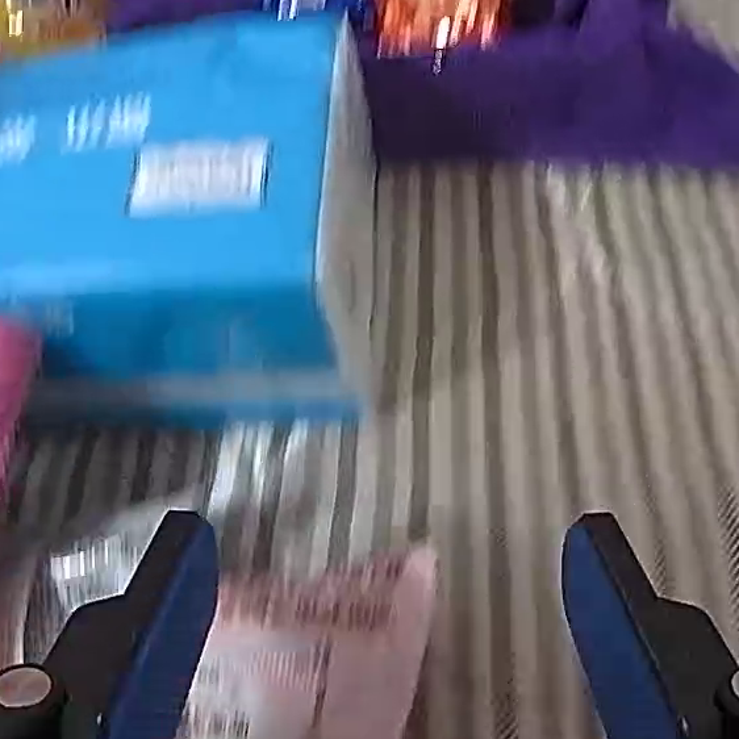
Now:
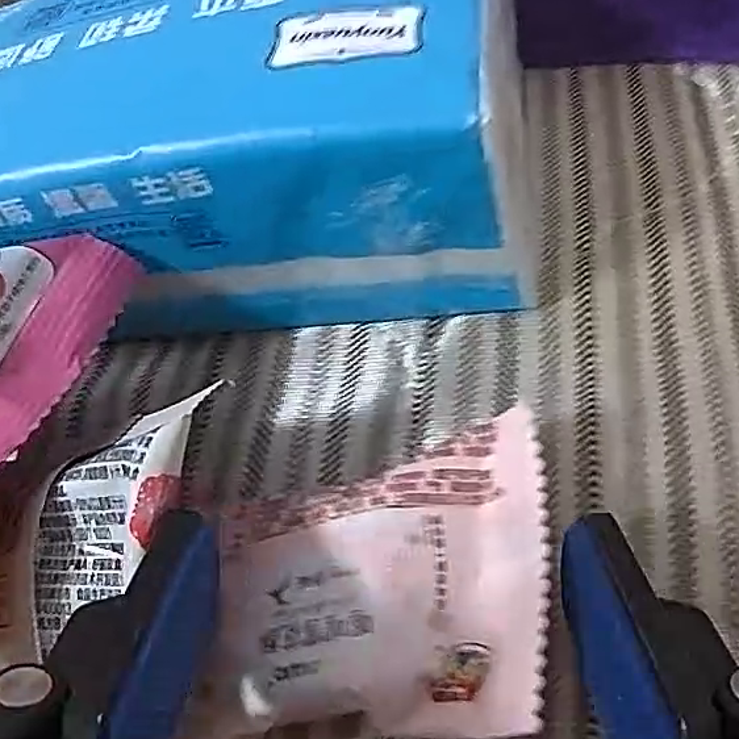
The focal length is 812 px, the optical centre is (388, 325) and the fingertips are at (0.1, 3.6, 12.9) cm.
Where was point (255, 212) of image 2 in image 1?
[115, 339]
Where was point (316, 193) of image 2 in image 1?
[169, 328]
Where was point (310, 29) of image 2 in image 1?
[168, 158]
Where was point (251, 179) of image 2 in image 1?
[111, 313]
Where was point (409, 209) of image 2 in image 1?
[254, 340]
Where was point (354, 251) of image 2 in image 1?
[207, 369]
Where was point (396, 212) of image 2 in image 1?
[242, 342]
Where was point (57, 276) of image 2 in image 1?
out of view
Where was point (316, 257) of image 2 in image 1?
[174, 372]
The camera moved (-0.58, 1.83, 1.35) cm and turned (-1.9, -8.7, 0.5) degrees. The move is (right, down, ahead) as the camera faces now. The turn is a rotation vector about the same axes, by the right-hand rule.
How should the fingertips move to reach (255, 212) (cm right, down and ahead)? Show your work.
In image 1: (115, 339)
Lens distortion: small
With the camera's turn undone = (115, 339) rotated by (1.9, 8.7, -0.5) degrees = (247, 314)
Parallax in y = 314 − 212 = 102 px
Pixels from centre = 314 − 325 = -11 px
Depth = (focal length × move down − pixels from centre × move ahead) / parallax = (812 × 1.83 − (-11) × 1.35) / 102 = (1485.96 − (-14.85)) / 102 = 1500.81 / 102 = 14.7 cm
Right of the camera = (x − centre x) × depth / focal length = (255 − 388) × 14.7 / 812 = -2.4 cm
Down from the camera = (y − centre y) × depth / focal length = (212 − 325) × 14.7 / 812 = -2.0 cm
Offset = (right, down, depth) − fingertips = (-2.4, -2.0, 14.7) − (0.1, 3.6, 12.9) = (-2.5, -5.6, 1.8) cm
Would the fingertips close on that exact spot? no
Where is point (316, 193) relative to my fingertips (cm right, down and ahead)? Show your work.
In image 1: (169, 328)
Lens distortion: small
With the camera's turn undone = (169, 328) rotated by (1.9, 8.7, -0.5) degrees = (297, 303)
Parallax in y = 303 − 193 = 110 px
Pixels from centre = 303 − 325 = -22 px
Depth = (focal length × move down − pixels from centre × move ahead) / parallax = (812 × 1.83 − (-22) × 1.35) / 110 = (1485.96 − (-29.7)) / 110 = 1515.66 / 110 = 13.8 cm
Right of the camera = (x − centre x) × depth / focal length = (316 − 388) × 13.8 / 812 = -1.2 cm
Down from the camera = (y − centre y) × depth / focal length = (193 − 325) × 13.8 / 812 = -2.2 cm
Offset = (right, down, depth) − fingertips = (-1.2, -2.2, 13.8) − (0.1, 3.6, 12.9) = (-1.3, -5.8, 0.9) cm
Would the fingertips close on that exact spot? no
